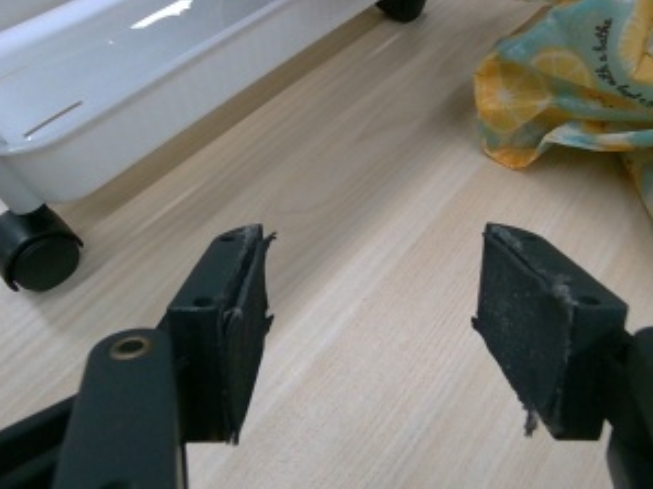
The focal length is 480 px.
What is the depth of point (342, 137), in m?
0.293
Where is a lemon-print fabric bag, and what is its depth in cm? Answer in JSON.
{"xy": [643, 73], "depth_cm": 20.5}
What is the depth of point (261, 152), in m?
0.288
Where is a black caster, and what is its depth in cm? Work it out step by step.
Position in the image: (33, 244)
Opposite edges: (2, 213), (60, 281)
Span in pixels = √((60 - 2)² + (281 - 213)²) = 89 px
Real span ≈ 4.1 cm
Depth = focal length · real span / span in pixels = 480 · 4.1 / 89 = 22.1 cm
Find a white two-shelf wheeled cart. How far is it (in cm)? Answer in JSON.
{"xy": [62, 62], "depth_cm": 29.8}
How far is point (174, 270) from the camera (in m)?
0.238
